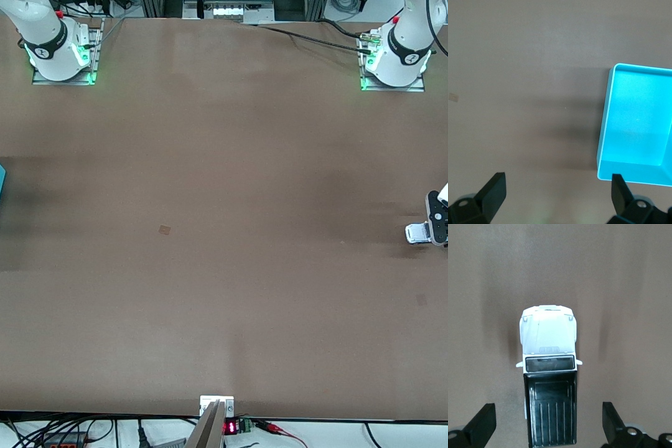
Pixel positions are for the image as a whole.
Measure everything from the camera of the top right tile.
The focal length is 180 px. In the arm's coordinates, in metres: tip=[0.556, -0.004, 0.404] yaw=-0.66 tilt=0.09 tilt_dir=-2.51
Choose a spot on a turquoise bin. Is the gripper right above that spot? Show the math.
Turquoise bin: pixel (606, 116)
Going straight down, the gripper lands at: (570, 106)
Offset right in the picture ≈ 0.095 m
Offset up in the picture ≈ -0.015 m
Picture right, in the arm's axes = (cos(yaw), sin(yaw)) = (cos(-0.66), sin(-0.66)) = (0.790, -0.613)
Picture up, in the arm's axes = (-sin(yaw), cos(yaw)) = (0.613, 0.790)
Move = offset right · picture right + offset up · picture up = 0.095 · (0.790, -0.613) + (-0.015) · (0.613, 0.790) = (0.066, -0.070) m
Goal = tip + move = (0.556, -0.004) + (0.066, -0.070) = (0.622, -0.074) m
Distance to move = √(0.066² + (-0.070)²) = 0.096 m
Lined up (within 0.02 m)? 0.096 ≥ 0.02, so no
